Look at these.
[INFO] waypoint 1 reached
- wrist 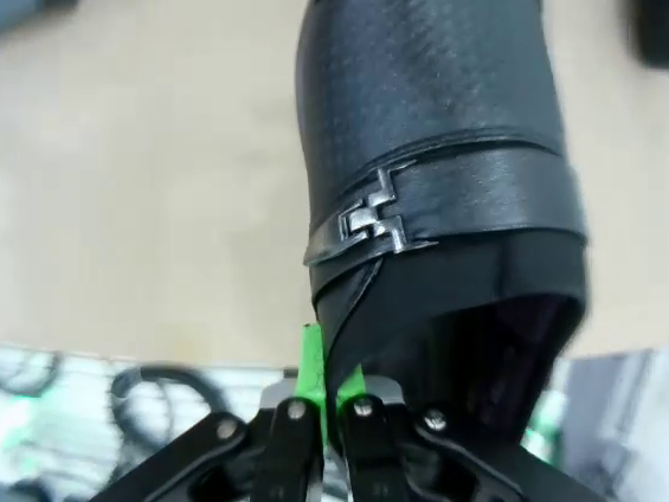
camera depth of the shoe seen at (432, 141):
0.10 m
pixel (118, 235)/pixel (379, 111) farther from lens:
pixel (118, 235)
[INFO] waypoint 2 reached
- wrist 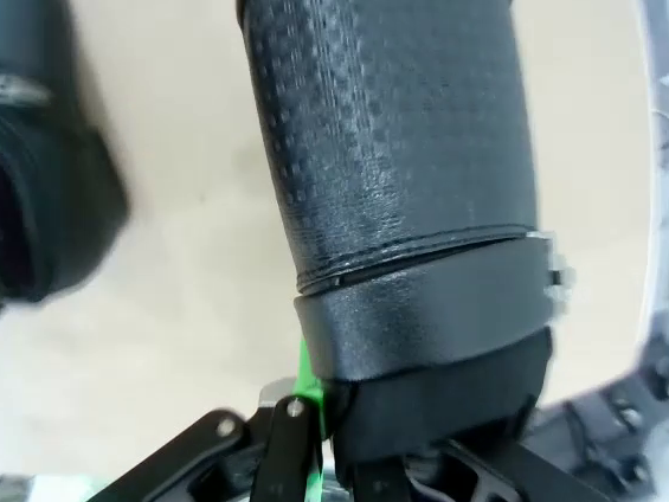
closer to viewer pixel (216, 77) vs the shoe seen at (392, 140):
the shoe seen at (392, 140)
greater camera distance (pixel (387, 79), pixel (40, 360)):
pixel (40, 360)
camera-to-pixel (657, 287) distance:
1.42 m
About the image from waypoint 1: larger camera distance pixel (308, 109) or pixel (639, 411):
pixel (639, 411)
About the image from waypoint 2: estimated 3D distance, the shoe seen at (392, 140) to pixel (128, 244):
0.24 m
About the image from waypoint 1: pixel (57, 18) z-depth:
0.28 m
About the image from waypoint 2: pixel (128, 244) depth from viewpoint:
0.27 m
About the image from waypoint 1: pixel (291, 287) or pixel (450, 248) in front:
pixel (450, 248)
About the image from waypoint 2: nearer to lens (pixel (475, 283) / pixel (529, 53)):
pixel (475, 283)
